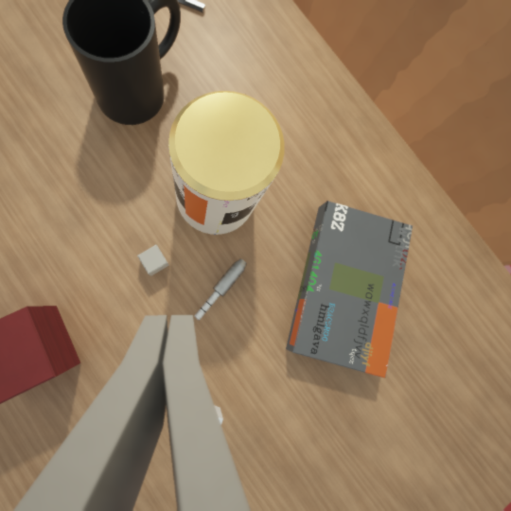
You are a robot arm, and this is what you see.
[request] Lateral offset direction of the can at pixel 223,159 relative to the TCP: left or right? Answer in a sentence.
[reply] Relative to the gripper, the can at pixel 223,159 is on the right.
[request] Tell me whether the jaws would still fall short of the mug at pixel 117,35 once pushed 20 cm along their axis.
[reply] yes
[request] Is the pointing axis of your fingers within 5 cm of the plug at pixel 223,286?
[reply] no
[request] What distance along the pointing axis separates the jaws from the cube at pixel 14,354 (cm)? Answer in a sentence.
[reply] Looking down the gripper's axis, the fingertips are behind the cube at pixel 14,354 by 11.1 cm.
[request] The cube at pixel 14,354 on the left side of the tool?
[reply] yes
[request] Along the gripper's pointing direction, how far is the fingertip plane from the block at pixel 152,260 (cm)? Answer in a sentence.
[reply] For the fingertips to be even with the block at pixel 152,260, the arm must advance 18.3 cm.
